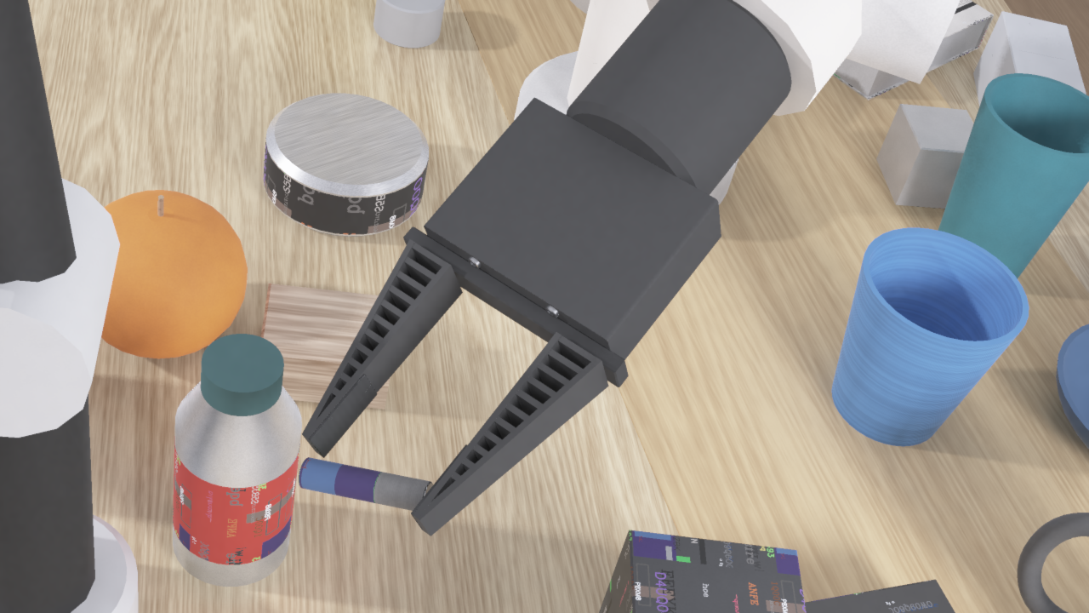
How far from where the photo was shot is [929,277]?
0.73 metres

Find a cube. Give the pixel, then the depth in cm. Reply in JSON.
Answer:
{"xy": [924, 154], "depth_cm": 84.7}

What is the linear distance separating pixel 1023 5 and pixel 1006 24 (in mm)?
2095

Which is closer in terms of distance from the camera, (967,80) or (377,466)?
(377,466)

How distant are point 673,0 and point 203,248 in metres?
0.24

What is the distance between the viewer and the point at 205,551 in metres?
0.58

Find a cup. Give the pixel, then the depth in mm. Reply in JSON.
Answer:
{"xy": [1018, 171], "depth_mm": 768}

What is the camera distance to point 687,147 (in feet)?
1.65

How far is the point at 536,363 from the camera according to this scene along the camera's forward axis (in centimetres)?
48.5

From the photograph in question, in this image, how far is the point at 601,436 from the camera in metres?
0.70

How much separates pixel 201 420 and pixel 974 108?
0.61 meters

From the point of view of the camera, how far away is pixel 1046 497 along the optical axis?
722mm

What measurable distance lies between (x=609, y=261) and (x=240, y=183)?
1.126ft

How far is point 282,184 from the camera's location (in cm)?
75.3

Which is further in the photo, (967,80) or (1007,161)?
(967,80)

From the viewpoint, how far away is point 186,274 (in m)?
0.64

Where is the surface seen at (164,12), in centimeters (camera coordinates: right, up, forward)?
(-22.7, 17.5, 88.0)

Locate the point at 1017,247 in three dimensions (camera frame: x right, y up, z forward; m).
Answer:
(0.258, 0.032, 0.804)

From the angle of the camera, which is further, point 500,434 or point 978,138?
point 978,138
